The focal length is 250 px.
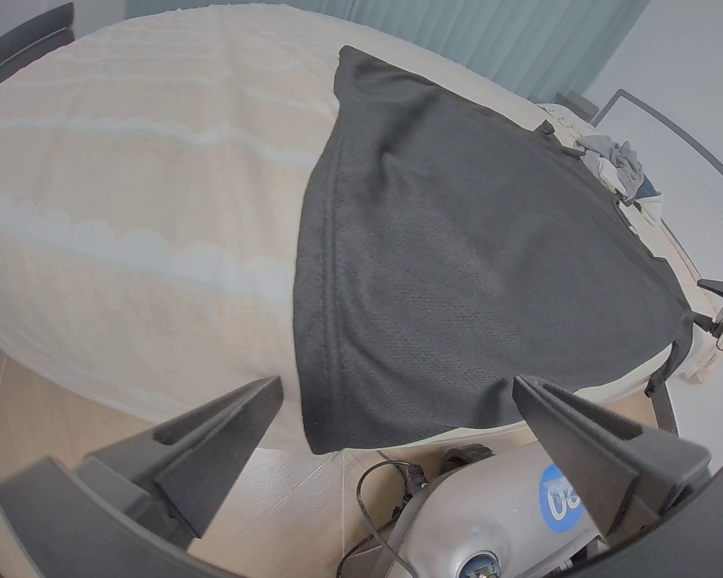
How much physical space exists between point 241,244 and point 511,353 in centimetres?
12.9

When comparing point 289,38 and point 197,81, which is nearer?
point 197,81

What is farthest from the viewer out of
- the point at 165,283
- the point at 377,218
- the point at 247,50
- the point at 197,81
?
the point at 247,50

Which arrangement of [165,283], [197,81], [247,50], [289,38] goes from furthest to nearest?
[289,38], [247,50], [197,81], [165,283]

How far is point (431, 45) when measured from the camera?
1025mm

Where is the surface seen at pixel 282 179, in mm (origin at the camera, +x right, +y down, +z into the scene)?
(-40, -53, 115)

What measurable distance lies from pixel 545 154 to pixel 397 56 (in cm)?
38.0

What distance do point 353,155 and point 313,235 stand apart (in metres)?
0.054

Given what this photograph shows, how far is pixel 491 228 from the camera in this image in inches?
5.31

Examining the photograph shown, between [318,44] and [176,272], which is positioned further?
[318,44]

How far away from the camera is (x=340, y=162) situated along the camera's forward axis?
114mm

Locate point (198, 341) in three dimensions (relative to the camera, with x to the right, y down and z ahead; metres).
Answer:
(-0.059, 0.020, 0.084)

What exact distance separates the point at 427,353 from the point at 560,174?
0.368 meters

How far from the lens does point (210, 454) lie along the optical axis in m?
0.057

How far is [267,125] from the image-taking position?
0.439ft

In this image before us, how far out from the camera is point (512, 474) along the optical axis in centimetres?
21.9

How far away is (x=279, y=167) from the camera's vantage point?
0.118m

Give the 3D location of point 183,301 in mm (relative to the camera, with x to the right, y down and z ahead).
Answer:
(-64, 6, 82)

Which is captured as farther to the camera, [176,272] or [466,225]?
[466,225]

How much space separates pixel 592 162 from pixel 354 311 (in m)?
0.798

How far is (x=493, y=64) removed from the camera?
106.6 centimetres

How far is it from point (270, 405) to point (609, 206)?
22.96 inches

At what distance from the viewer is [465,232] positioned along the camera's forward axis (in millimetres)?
125
